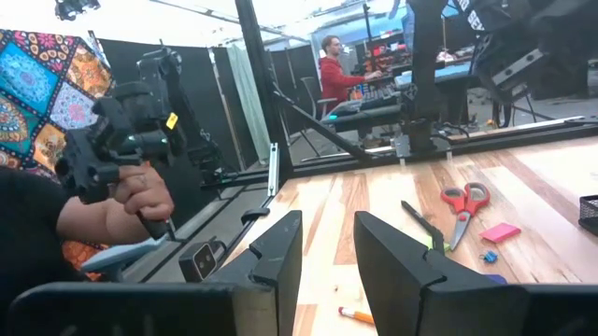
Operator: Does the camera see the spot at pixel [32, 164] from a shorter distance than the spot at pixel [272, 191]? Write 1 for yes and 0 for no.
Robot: 0
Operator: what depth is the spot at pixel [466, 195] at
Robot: Roughly 0.51 meters.
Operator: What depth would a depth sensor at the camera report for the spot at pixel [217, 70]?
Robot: Roughly 3.53 meters.
